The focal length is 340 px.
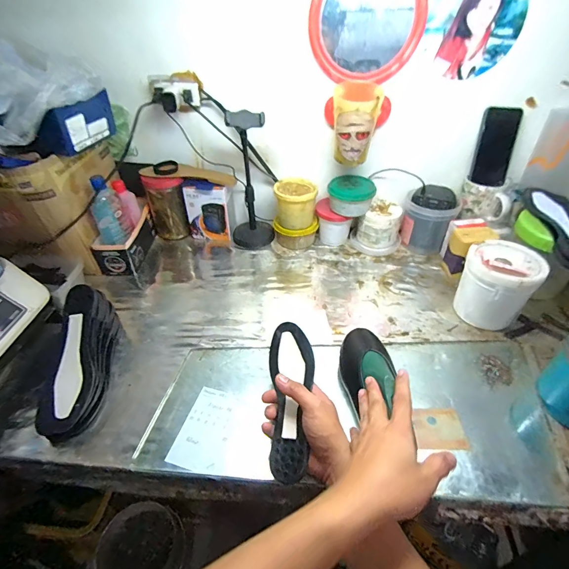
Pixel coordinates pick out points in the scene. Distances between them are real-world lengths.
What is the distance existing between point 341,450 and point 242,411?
186 millimetres

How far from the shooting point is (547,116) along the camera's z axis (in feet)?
2.380

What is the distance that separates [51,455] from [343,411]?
1.441ft

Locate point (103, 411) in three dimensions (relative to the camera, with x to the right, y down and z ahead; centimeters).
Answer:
(-29.3, 20.6, 54.8)

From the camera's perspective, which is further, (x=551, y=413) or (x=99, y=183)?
(x=99, y=183)

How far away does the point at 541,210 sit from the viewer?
2.236 ft

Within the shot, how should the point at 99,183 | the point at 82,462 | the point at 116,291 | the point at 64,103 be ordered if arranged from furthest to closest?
the point at 116,291 → the point at 99,183 → the point at 64,103 → the point at 82,462

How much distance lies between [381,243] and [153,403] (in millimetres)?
610

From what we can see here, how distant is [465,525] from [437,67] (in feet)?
3.238

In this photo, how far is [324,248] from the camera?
89.2 centimetres

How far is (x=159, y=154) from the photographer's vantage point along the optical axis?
2.843ft

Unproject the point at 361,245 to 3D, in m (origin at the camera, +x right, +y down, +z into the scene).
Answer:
(0.203, -0.102, 0.891)

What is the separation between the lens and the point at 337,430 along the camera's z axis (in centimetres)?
43.3

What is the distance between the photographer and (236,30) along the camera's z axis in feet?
2.890

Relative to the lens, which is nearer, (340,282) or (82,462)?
(82,462)

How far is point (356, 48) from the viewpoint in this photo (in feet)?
2.237

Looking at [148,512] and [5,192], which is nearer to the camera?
[5,192]

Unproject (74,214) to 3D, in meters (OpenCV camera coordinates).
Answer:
(-0.454, -0.153, 0.735)

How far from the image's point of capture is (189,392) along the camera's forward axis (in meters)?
0.567

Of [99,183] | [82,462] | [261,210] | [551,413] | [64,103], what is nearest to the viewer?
[82,462]

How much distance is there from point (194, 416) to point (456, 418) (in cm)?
40.8

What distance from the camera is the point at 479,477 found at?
462 millimetres

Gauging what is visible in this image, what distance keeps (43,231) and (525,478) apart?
0.950 m
